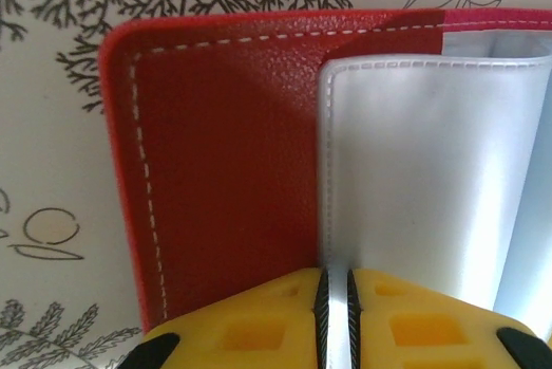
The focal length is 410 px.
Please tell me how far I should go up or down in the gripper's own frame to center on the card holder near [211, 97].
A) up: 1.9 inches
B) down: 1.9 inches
A
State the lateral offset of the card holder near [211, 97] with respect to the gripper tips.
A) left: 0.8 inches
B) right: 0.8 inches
A
